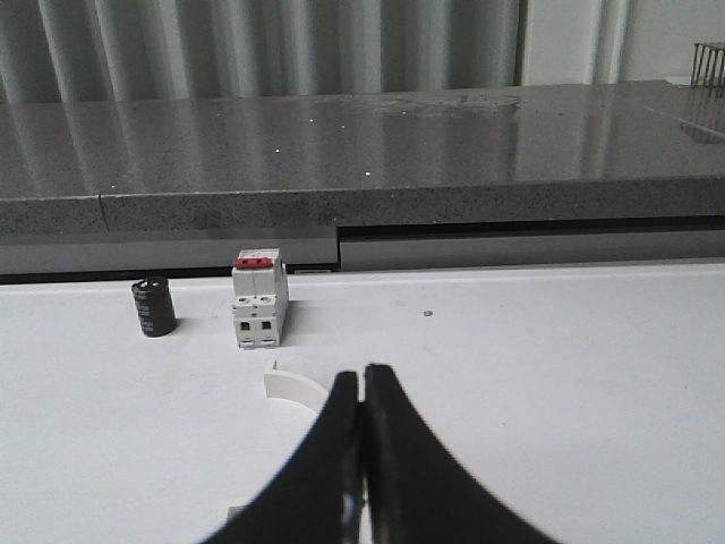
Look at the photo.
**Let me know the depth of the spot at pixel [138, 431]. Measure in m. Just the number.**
0.387

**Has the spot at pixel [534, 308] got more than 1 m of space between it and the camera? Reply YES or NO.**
NO

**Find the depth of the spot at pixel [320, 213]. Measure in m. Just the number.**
0.555

